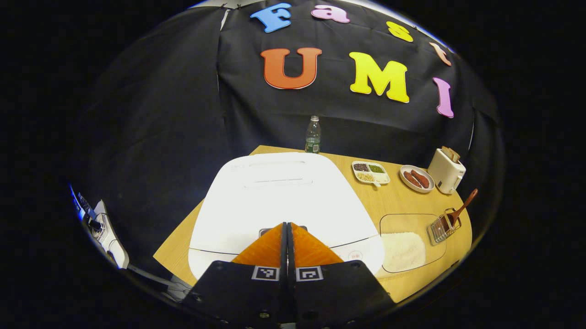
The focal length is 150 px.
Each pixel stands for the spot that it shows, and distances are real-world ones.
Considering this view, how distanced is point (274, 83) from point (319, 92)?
239mm

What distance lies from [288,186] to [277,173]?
1.69 inches

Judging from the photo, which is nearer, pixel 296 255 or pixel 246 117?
pixel 296 255

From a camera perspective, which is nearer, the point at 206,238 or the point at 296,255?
the point at 296,255

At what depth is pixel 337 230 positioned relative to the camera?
0.173 meters

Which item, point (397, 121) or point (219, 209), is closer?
point (219, 209)

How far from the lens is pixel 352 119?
2.165 feet

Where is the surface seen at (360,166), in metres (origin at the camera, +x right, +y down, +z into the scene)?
(0.298, -0.009, 0.588)

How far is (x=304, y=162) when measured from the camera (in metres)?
0.313

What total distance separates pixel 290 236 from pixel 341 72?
0.777 m

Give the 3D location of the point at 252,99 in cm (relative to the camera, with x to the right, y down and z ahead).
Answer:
(-21.4, -41.3, 68.3)

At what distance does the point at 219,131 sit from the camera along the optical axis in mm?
783

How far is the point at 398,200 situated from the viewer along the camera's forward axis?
1.303 ft

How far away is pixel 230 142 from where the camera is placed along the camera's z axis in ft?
2.847

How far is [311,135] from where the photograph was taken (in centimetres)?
55.6

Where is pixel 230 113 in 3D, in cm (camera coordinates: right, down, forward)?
(-36.0, -36.4, 75.3)

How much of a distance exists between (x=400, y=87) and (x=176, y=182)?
53.20 inches

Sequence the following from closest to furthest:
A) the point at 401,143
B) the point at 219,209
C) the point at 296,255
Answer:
the point at 296,255 → the point at 219,209 → the point at 401,143

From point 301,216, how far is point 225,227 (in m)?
0.113

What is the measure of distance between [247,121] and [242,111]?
0.245 feet

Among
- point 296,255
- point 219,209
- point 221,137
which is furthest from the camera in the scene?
point 221,137

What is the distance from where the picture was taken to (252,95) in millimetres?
671

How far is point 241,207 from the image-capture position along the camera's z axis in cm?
21.5
